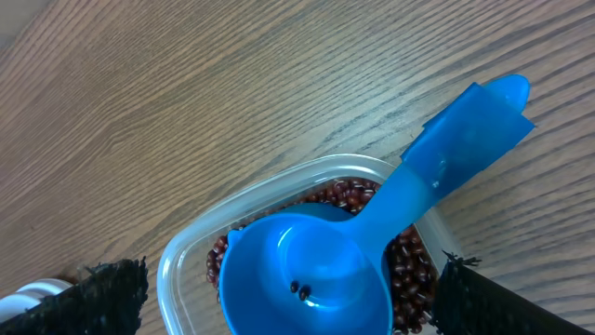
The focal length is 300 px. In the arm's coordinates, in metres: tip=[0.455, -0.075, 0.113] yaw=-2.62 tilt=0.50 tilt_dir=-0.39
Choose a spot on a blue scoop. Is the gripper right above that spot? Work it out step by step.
Blue scoop: pixel (314, 246)
Where the gripper would land: (351, 211)
Error right in the picture ≈ -0.017 m
Error up in the picture ≈ -0.016 m
Picture right, in the arm's axes = (cos(yaw), sin(yaw)) = (cos(-2.62), sin(-2.62)) = (-0.867, -0.498)
Picture up, in the arm's axes = (-sin(yaw), cos(yaw)) = (0.498, -0.867)
Move = error right * picture right + error up * picture up = -0.017 * (-0.867, -0.498) + (-0.016) * (0.498, -0.867) = (0.007, 0.022) m
Target = tip + move = (0.455, -0.075) + (0.007, 0.022) = (0.462, -0.053) m
Distance to move = sqrt(0.007^2 + 0.022^2) = 0.023 m
Lined up (within 0.02 m)? 0.023 >= 0.02, so no
